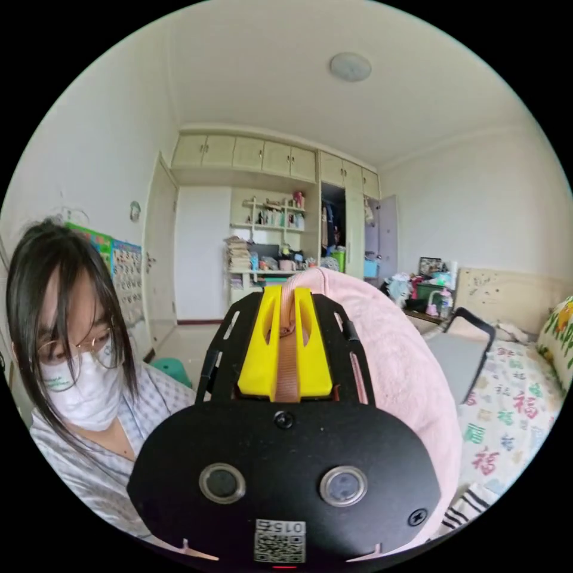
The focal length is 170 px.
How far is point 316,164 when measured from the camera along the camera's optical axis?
2.136 m

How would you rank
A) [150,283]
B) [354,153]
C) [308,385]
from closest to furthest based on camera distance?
[308,385], [150,283], [354,153]

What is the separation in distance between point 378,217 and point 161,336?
152.37 inches

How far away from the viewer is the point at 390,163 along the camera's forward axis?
2137 mm

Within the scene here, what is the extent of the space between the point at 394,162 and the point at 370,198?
856 mm

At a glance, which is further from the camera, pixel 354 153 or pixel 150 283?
pixel 354 153

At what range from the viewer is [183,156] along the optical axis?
1546 millimetres

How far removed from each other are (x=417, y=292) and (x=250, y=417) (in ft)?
7.632

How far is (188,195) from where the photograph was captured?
2.129 metres

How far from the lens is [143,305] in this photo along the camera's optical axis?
54.48 inches

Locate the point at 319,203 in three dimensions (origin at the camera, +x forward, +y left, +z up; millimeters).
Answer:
(2203, -457, 1238)

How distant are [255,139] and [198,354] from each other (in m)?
2.935

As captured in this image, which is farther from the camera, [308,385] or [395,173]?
[395,173]

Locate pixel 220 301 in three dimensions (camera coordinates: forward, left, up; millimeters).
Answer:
(2598, 1087, -179)

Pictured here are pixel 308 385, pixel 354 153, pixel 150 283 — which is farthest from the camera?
pixel 354 153

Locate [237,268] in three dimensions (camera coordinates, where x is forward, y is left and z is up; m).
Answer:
(2.073, 0.641, 0.275)

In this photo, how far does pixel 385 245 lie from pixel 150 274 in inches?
134.77

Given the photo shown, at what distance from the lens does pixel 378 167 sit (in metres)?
2.397

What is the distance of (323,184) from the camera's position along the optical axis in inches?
87.07

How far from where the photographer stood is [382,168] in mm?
2342

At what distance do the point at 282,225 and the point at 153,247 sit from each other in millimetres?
1854

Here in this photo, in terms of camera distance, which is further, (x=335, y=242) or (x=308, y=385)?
(x=335, y=242)

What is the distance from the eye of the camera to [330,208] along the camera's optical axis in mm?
2403
